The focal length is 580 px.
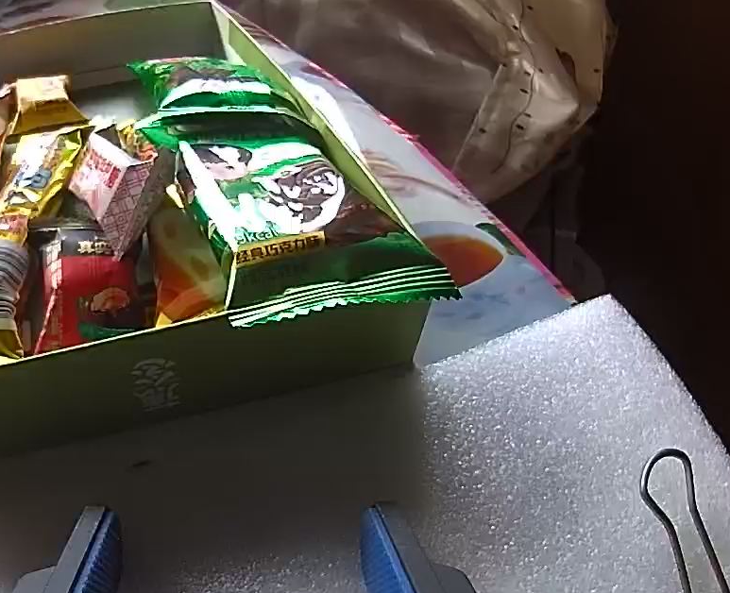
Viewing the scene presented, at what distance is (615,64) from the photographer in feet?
2.073

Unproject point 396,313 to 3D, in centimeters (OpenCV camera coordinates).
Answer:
(0.8, 0.4, 14.5)

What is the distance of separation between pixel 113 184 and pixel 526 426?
0.438 ft

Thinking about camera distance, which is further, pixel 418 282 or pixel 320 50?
pixel 320 50

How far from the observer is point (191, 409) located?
0.140 meters

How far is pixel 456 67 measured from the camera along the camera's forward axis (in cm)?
58.7

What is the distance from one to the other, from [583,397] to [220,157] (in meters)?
0.125

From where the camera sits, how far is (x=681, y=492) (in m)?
0.141

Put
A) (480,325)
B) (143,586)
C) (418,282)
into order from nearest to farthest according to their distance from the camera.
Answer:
(143,586) → (418,282) → (480,325)

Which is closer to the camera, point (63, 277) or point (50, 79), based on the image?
point (63, 277)

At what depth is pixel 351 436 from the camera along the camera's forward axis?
0.144m

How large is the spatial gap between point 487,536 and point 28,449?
11.6cm

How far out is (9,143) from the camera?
0.629 feet

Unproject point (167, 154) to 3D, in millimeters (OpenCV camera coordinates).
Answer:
(-55, -42, 158)

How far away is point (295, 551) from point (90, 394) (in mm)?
60

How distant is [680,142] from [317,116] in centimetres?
67.0

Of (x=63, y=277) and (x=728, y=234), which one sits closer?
(x=63, y=277)

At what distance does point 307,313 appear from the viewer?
0.123 meters

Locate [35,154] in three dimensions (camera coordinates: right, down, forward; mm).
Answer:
(-117, -56, 185)

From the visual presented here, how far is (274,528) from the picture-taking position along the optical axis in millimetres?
122

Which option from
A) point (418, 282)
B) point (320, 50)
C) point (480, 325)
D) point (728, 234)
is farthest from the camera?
point (728, 234)

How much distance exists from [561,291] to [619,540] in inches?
3.92

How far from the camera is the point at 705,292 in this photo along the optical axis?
714mm
